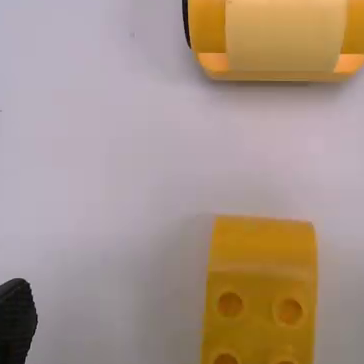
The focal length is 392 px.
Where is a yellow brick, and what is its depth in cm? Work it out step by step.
Pixel: (261, 308)
Opposite edges: (204, 303), (315, 308)
Size in the image = √((315 - 204)² + (308 - 303)²) = 111 px
Actual size ≈ 3.0 cm
Distance = focal length · actual size / size in the image = 392 · 3.0 / 111 = 10.6 cm
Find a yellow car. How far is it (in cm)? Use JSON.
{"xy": [284, 18], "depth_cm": 10.5}
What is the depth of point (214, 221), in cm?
13.3
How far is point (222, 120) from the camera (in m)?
0.137
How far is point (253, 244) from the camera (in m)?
0.112
